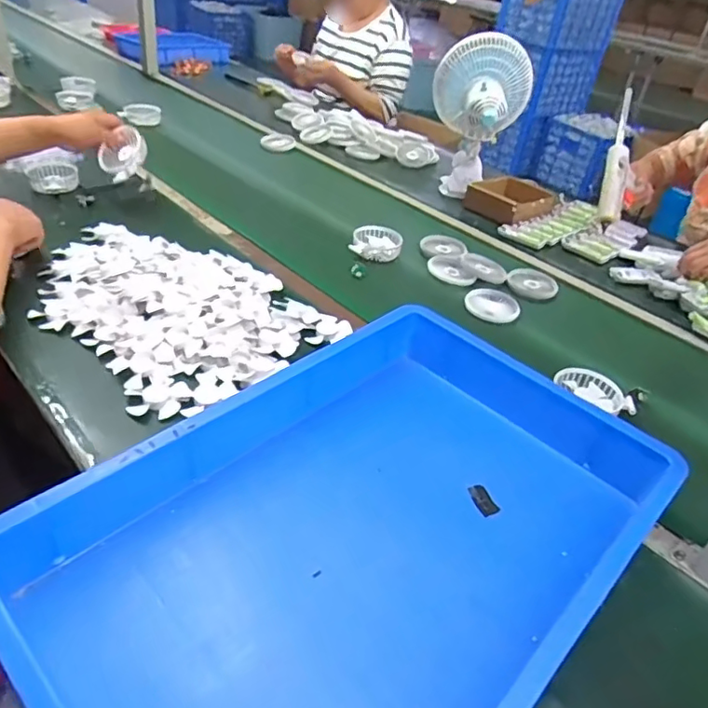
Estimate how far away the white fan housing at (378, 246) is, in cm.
104.5
